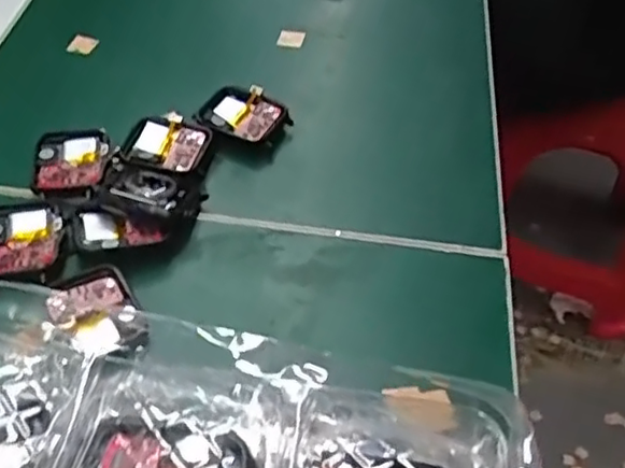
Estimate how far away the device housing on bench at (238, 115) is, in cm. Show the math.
Endpoints: (218, 90), (292, 125)
Real size ~ 4.4 cm
Size in the image = sqrt((292 - 218)**2 + (125 - 90)**2) = 82 px
Focal length ~ 690 px
Depth = focal length * real size / size in the image = 690 * 4.4 / 82 = 37.0 cm
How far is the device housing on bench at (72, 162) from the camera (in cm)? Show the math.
Endpoints: (35, 153), (113, 153)
Real size ~ 3.9 cm
Size in the image = 113 - 35 = 78 px
Depth = focal length * real size / size in the image = 690 * 3.9 / 78 = 34.5 cm
